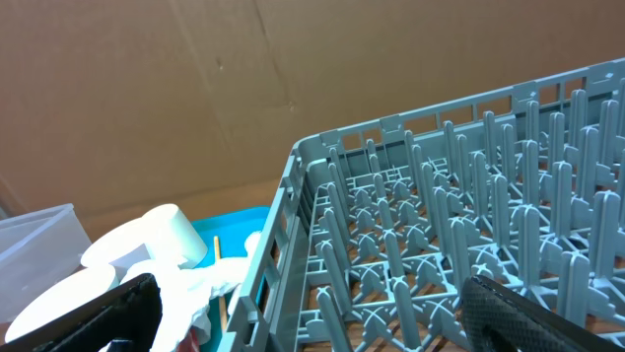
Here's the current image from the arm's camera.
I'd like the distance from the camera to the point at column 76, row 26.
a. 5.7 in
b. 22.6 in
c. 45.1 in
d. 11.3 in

b

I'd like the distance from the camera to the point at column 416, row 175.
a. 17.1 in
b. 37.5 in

a

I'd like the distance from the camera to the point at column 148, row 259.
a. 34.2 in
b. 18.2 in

b

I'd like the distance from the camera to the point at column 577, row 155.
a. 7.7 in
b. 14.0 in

b

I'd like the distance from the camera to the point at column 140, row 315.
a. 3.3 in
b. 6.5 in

a

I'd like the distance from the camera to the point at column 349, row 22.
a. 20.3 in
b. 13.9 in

a

